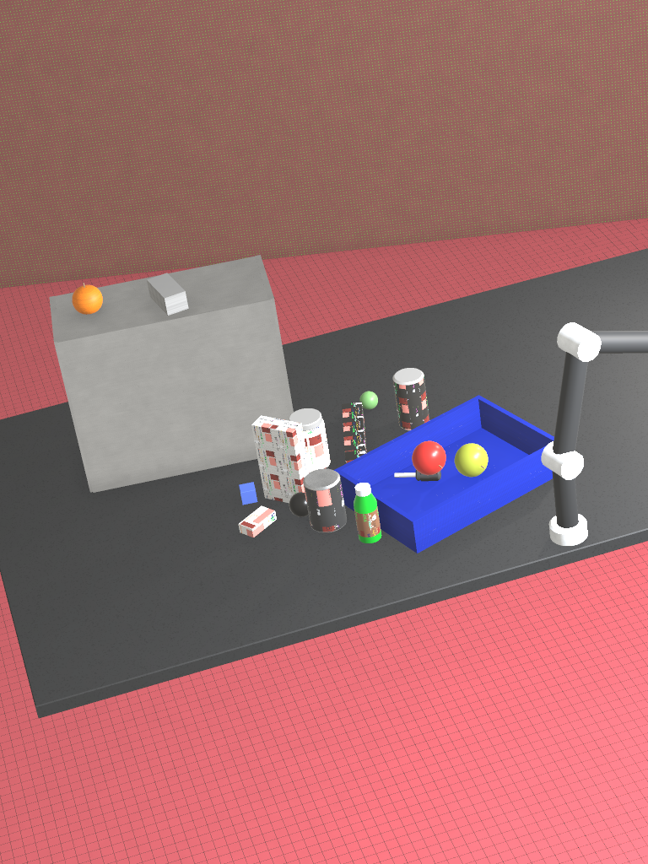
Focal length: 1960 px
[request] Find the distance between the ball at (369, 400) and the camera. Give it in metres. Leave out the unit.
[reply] 4.24
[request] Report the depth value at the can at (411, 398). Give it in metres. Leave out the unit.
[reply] 4.12
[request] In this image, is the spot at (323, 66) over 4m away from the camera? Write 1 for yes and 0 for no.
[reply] 1
